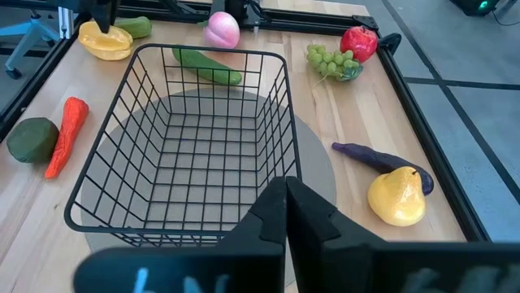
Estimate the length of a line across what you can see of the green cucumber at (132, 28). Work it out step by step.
Real span ≈ 4.2 cm
Edges: (132, 19), (134, 38)
Apparent span = sqrt((134 - 132)^2 + (38 - 19)^2) = 19 px
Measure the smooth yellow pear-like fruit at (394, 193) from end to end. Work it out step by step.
Real span ≈ 7.4 cm
Edges: (390, 173), (402, 225)
Apparent span = sqrt((402 - 390)^2 + (225 - 173)^2) = 53 px
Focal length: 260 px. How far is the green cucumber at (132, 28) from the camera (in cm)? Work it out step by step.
Distance = focal length * real span / apparent span = 260 * 4.2 / 19 = 57.5 cm
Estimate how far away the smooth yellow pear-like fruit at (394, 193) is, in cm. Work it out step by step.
Distance = focal length * real span / apparent span = 260 * 7.4 / 53 = 36.3 cm
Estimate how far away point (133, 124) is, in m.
0.453
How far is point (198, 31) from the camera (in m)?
0.647
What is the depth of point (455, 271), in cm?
3.4
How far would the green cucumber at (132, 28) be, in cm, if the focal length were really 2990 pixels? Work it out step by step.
Distance = focal length * real span / apparent span = 2990 * 4.2 / 19 = 660.9 cm
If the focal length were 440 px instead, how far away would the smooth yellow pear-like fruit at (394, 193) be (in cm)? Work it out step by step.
Distance = focal length * real span / apparent span = 440 * 7.4 / 53 = 61.4 cm
